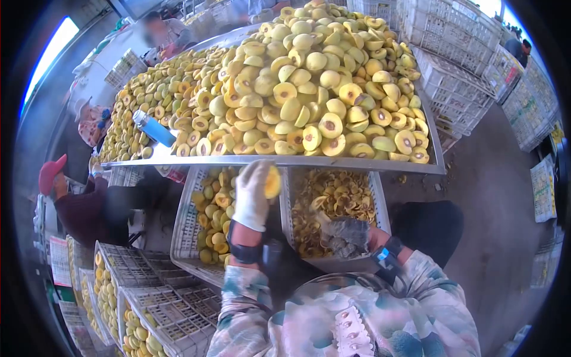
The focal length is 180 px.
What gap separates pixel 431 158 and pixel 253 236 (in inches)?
20.23

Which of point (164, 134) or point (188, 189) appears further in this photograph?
point (188, 189)

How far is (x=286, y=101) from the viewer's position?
439mm

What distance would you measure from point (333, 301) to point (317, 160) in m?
0.322

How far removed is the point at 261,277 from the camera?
1.115 ft

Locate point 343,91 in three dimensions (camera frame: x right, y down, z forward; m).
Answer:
(0.140, -0.251, 0.435)

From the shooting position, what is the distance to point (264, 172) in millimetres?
326

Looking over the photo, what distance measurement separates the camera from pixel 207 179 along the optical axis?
0.842 m

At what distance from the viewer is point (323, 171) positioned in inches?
29.37

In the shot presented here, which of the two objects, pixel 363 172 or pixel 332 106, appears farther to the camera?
pixel 363 172

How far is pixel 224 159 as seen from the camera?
514mm

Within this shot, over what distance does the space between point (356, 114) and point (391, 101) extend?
13.8 centimetres

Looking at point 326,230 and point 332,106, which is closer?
point 326,230

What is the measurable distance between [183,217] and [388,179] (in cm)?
96.8

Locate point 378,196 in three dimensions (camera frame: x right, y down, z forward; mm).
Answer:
(299, 41, 577)

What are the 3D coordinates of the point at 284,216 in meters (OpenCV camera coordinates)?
(-0.024, 0.108, 0.599)

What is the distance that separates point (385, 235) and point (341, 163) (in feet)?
0.653

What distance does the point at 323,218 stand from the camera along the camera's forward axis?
0.373 m

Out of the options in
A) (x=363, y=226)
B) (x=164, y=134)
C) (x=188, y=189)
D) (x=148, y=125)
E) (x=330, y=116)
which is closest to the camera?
(x=363, y=226)

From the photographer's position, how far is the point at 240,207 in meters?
0.327

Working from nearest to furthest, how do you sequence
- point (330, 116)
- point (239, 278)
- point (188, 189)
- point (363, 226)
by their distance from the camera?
point (239, 278)
point (363, 226)
point (330, 116)
point (188, 189)

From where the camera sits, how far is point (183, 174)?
0.854m

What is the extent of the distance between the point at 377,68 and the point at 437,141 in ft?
0.958
